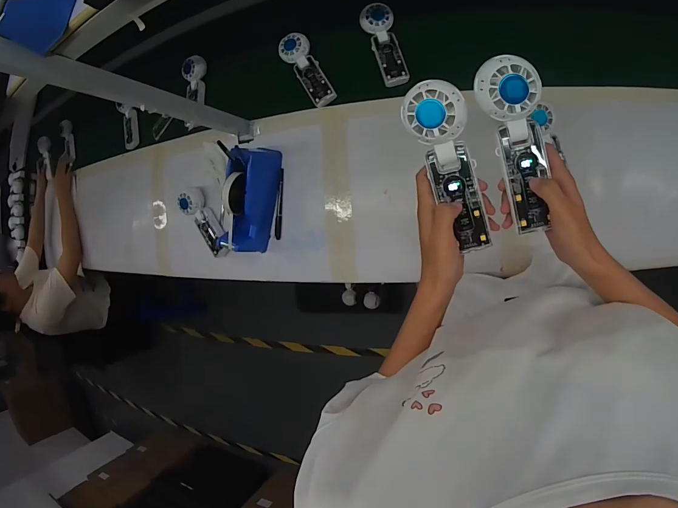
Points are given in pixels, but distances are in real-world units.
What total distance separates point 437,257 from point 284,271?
466 millimetres

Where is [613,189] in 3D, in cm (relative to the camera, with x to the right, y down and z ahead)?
(45.7, -10.4, 50.0)

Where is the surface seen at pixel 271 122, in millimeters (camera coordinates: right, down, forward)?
(-147, -262, 727)

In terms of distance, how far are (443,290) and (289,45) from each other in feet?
1.852

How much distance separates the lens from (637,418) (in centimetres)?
16.3

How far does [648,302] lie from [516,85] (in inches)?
10.63

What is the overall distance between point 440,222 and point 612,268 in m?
0.183

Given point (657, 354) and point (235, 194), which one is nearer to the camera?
point (657, 354)

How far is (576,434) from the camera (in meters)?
0.181

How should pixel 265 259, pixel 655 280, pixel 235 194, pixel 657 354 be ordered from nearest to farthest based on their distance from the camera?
pixel 657 354 → pixel 235 194 → pixel 265 259 → pixel 655 280

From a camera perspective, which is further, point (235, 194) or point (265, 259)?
point (265, 259)

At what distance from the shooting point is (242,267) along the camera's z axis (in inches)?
31.54

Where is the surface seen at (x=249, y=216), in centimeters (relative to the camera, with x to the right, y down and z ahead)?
(-17.5, -6.7, 70.7)

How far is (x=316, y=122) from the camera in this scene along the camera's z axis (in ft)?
2.288

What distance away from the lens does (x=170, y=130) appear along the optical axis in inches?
34.07

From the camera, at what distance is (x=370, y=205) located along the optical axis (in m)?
0.673

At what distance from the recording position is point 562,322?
29.9 centimetres

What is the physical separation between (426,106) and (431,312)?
0.205 meters

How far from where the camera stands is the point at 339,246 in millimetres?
705

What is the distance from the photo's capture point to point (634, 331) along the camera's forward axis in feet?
0.760

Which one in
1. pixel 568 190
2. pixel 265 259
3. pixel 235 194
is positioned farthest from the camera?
pixel 265 259

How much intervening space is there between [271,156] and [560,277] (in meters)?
0.553

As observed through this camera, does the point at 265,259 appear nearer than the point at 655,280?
Yes
